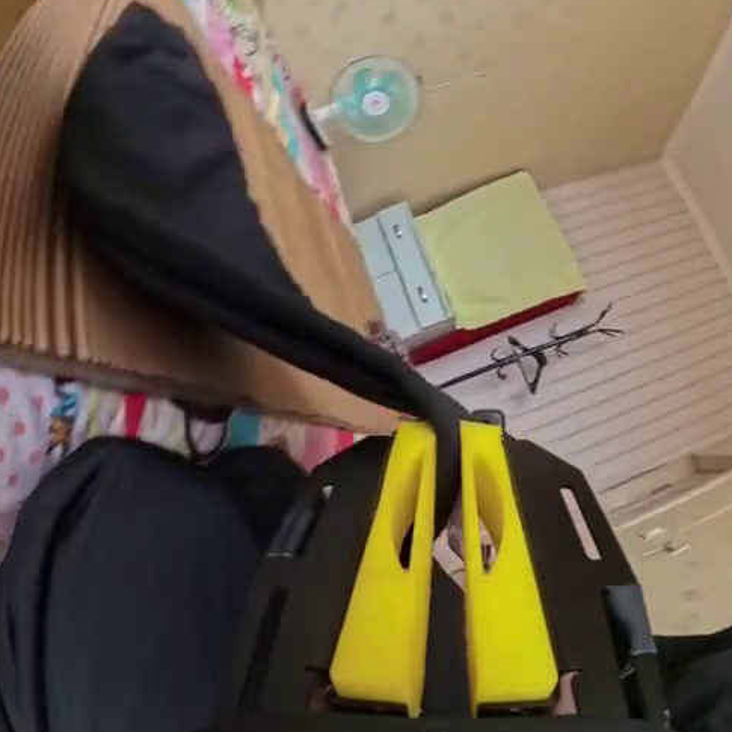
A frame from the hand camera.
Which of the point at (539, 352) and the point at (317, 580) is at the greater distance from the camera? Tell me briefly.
The point at (539, 352).

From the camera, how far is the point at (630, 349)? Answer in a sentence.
That's 8.8 ft.

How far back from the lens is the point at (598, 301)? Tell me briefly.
Estimated at 9.1 ft.

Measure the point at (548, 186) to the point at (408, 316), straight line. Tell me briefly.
Straight line: 5.3 ft.

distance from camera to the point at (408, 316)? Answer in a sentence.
I'd estimate 8.5 ft.

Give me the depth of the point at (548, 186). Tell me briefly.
Roughly 9.7 ft.

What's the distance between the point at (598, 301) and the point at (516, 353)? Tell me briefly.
approx 2.6 ft

